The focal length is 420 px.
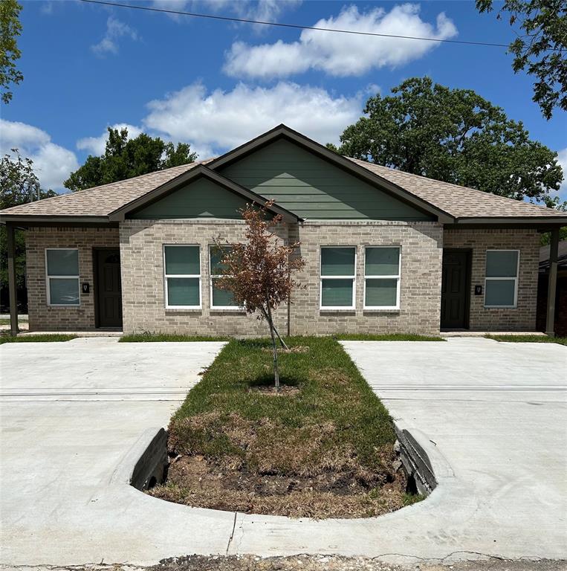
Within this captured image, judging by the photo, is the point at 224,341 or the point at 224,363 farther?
the point at 224,341

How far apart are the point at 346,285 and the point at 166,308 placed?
5.02m

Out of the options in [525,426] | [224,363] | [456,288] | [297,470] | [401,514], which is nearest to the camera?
[401,514]

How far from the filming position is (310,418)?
18.2 feet

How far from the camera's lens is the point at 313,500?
4.03m

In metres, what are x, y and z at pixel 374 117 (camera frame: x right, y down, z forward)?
(7.63, -14.11, 35.53)

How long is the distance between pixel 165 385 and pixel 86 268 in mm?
6813

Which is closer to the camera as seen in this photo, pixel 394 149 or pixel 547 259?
pixel 547 259

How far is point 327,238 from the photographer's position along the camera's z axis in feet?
38.4

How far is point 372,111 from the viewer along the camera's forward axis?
35969 millimetres

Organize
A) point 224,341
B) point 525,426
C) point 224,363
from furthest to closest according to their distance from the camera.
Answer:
point 224,341
point 224,363
point 525,426

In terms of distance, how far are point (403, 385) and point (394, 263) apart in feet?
17.5

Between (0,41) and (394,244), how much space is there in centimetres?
1535

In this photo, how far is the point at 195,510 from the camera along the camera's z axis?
3.64 metres

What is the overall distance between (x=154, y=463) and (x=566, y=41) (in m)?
14.0

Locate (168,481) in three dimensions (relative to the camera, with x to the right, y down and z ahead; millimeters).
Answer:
(-1257, 2137, 4605)

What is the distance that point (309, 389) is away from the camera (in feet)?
22.2

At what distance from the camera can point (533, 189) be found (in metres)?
30.6

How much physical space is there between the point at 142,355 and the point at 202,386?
10.4 ft

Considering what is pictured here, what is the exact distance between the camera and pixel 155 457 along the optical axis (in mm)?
4719

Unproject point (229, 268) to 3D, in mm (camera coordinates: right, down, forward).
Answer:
(-819, -267, 6461)

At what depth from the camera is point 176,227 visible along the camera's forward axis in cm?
1128
